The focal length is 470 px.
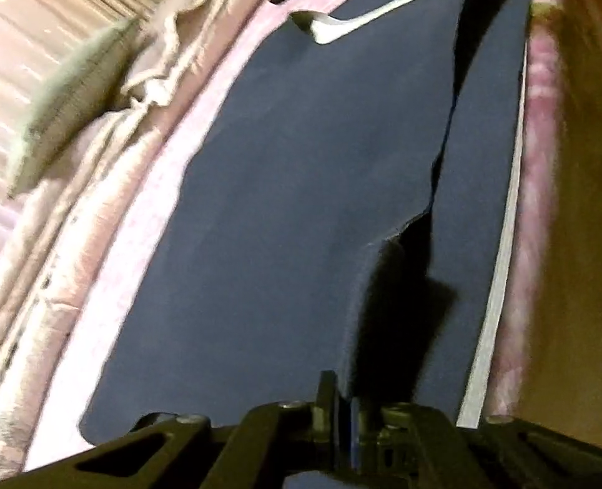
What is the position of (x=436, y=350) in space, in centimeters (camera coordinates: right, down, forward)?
(4.5, 3.5, 15.1)

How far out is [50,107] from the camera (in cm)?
81.6

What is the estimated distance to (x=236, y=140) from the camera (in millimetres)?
413

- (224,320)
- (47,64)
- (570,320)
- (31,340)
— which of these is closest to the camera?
(570,320)

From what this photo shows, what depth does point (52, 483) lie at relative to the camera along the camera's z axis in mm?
65

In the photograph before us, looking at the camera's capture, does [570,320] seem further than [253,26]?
No

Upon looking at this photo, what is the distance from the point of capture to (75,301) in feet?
2.45

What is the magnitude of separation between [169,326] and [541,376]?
0.26 meters

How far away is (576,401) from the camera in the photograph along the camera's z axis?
15.9 cm

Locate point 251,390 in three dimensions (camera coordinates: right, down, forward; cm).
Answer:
(-2.5, 7.1, 22.4)

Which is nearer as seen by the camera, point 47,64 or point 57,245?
point 57,245

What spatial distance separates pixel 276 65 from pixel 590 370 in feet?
1.29

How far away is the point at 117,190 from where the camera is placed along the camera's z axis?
31.72 inches

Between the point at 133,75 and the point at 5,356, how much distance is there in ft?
2.00

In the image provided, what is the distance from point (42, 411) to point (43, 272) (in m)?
0.24

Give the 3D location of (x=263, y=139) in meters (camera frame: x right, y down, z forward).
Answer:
(-0.031, -0.085, 0.376)

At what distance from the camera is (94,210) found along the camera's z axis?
78.7cm

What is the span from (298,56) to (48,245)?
23.60 inches

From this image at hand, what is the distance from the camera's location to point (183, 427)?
0.09m

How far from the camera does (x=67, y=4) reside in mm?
1885

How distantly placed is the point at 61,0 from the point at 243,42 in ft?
5.45

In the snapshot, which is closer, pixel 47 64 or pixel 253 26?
pixel 253 26

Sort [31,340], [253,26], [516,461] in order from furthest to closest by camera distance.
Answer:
[253,26] → [31,340] → [516,461]
